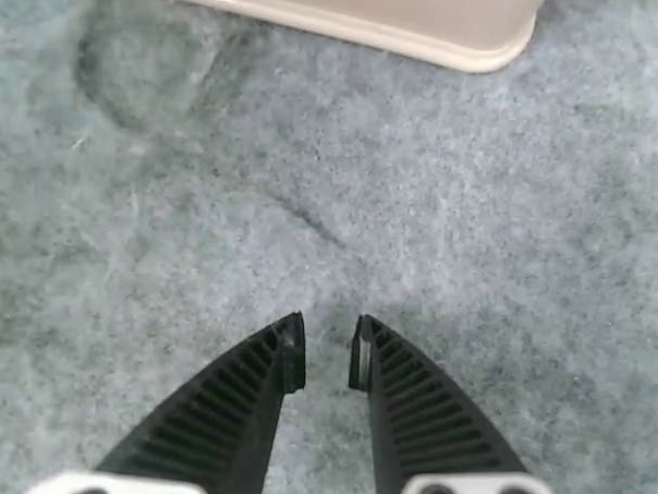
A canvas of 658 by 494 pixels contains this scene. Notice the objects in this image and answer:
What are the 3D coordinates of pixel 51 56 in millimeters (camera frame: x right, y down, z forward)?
(-82, -56, 146)

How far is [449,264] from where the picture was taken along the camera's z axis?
0.14 m

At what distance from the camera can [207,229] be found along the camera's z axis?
0.14 metres

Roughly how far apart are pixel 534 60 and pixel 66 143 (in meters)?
0.14

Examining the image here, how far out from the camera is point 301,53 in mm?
149

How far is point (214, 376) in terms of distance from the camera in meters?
0.10

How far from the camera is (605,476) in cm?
13.6

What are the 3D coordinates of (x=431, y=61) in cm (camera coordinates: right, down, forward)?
(3.1, -5.5, 14.9)

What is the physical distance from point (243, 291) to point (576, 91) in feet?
0.38

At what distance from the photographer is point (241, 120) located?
0.479 feet

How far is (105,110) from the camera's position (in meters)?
0.14

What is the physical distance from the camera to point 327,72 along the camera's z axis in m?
0.15

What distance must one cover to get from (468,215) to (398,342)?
1.92 inches

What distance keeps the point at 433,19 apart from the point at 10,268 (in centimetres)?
13.6

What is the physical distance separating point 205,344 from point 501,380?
8.3cm

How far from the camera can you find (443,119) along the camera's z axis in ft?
0.49

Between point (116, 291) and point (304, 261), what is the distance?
5.3cm

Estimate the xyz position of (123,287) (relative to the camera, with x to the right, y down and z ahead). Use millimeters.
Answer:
(-57, 11, 138)
